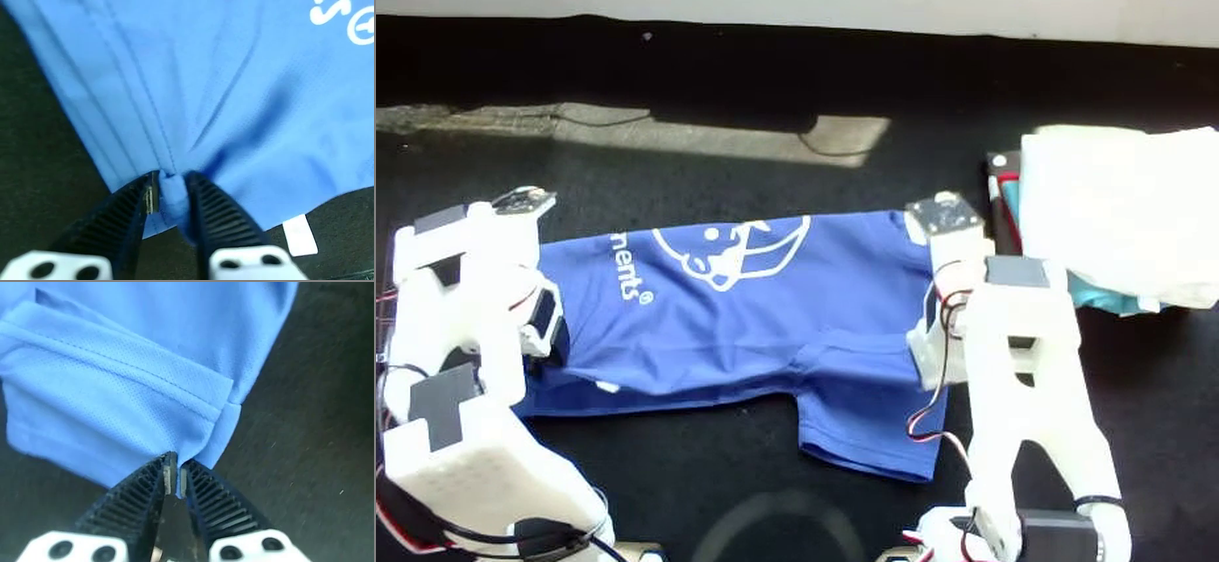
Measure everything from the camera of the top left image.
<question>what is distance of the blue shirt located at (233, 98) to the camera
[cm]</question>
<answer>12.6 centimetres</answer>
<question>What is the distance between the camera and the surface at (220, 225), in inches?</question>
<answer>3.6 inches</answer>
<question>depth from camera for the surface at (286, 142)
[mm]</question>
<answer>137 millimetres</answer>
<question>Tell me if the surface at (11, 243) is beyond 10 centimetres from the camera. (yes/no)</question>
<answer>yes</answer>
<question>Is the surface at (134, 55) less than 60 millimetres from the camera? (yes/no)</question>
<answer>no</answer>
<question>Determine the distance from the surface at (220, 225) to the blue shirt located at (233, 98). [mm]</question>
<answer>61 millimetres</answer>
